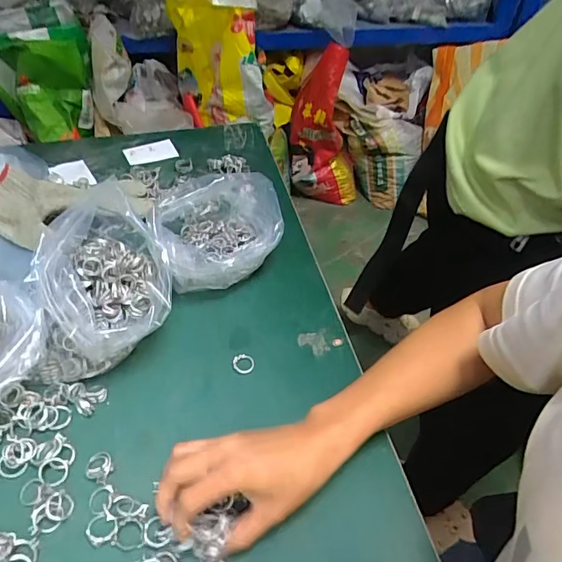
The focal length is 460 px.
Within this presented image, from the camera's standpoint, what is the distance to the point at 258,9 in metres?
1.56

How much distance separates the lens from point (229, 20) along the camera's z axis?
1.41m

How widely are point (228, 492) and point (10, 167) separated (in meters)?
0.48

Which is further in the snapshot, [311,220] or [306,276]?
[311,220]

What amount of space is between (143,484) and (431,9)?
6.376 ft

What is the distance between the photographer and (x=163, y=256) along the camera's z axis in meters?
0.46

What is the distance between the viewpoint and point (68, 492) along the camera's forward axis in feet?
1.23

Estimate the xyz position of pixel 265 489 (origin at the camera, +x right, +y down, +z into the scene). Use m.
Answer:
(-0.011, 0.144, 0.323)

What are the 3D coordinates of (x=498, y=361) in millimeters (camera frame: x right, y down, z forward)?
(167, 62, 355)

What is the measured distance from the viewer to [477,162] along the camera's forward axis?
51.0 centimetres

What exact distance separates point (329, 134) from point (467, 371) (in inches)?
57.13

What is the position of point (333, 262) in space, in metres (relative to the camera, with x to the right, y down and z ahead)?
(0.182, -0.064, 1.612)

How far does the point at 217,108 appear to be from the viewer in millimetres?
1500

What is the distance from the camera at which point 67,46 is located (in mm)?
1375

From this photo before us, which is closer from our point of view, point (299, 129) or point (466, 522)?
point (466, 522)

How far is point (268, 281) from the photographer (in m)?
0.54

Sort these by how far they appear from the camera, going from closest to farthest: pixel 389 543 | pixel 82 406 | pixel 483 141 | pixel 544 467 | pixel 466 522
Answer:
pixel 544 467
pixel 389 543
pixel 82 406
pixel 483 141
pixel 466 522

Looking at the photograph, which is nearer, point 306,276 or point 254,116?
point 306,276

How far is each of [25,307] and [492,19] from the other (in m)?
2.04

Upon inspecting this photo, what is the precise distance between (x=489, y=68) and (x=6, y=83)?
4.646 feet

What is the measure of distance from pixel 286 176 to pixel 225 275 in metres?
1.41

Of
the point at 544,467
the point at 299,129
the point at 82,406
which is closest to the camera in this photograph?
the point at 544,467

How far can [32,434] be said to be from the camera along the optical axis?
404mm
